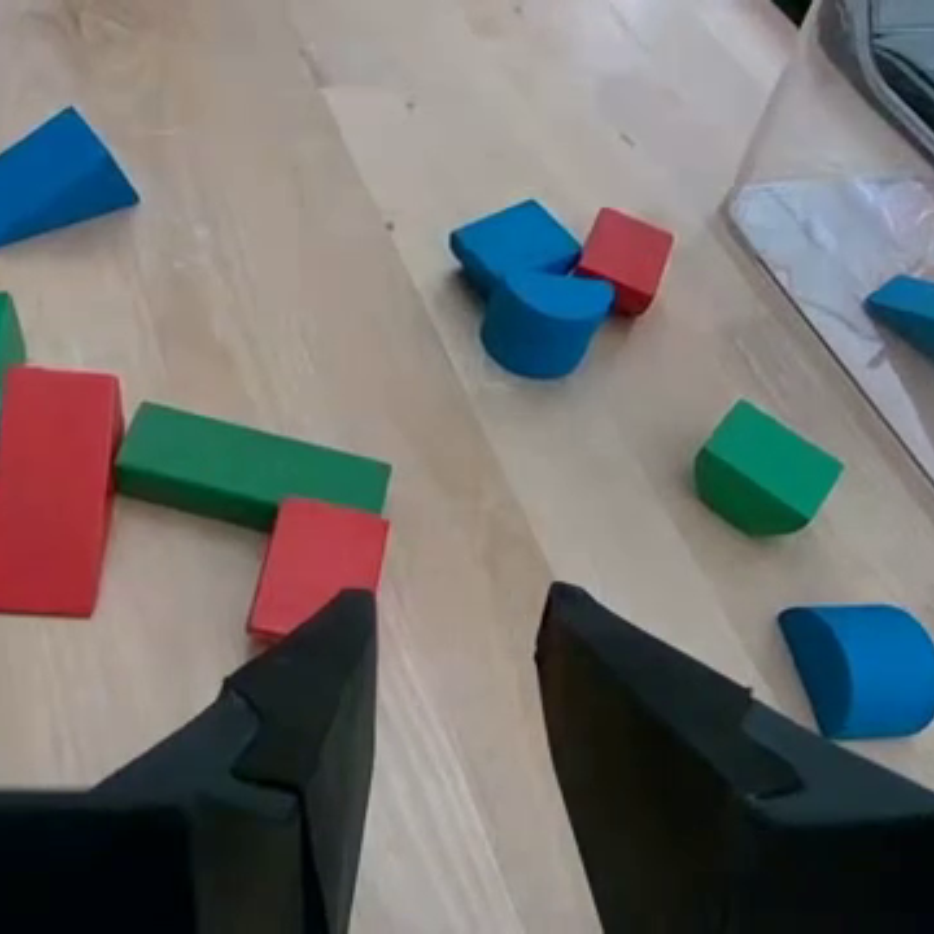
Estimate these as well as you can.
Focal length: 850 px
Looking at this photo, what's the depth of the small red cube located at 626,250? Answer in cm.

30.5 cm

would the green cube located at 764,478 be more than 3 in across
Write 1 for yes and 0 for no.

0

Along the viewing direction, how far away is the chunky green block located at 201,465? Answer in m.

0.233 m

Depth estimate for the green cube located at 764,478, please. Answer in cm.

25.6 cm

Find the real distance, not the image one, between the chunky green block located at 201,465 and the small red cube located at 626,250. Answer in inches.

6.9 in

